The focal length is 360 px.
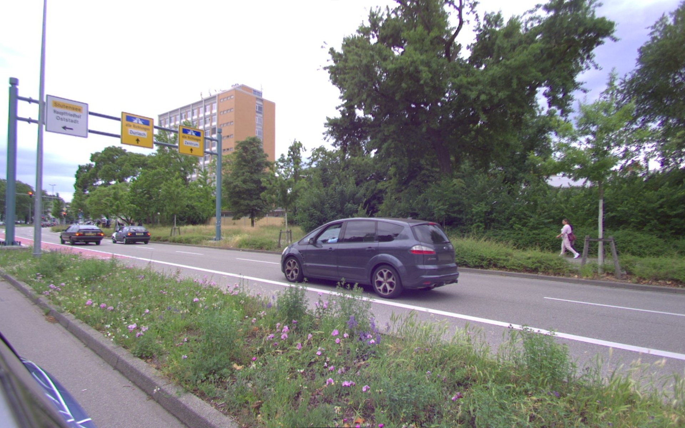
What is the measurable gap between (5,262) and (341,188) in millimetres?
24892

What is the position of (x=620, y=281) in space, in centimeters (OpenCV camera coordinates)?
(752, 177, 943)

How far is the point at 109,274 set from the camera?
8117mm

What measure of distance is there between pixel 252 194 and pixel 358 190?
42.3 feet

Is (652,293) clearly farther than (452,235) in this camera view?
Yes

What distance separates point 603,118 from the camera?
9954 millimetres

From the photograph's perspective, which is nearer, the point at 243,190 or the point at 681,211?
the point at 681,211

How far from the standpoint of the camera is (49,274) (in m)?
7.35

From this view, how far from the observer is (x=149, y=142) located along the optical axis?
2064 cm

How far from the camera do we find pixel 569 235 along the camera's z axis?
14.7 meters

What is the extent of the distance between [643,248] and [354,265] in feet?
43.2

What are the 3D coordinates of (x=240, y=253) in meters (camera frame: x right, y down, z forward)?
(-5.49, 2.22, 20.24)

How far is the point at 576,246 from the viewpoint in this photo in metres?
14.7

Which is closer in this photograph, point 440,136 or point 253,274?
point 253,274

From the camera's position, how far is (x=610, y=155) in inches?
393

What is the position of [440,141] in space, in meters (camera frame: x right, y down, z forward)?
(6.65, -4.44, 22.94)

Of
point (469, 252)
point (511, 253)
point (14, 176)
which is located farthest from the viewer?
point (14, 176)

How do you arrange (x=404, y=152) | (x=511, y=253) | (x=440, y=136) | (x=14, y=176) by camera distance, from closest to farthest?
(x=511, y=253), (x=14, y=176), (x=440, y=136), (x=404, y=152)

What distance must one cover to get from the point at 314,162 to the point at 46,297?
3524 centimetres

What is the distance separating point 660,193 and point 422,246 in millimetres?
13484

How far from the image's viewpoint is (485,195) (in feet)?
62.6

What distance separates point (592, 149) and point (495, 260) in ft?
19.6

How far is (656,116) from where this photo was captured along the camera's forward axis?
577 inches
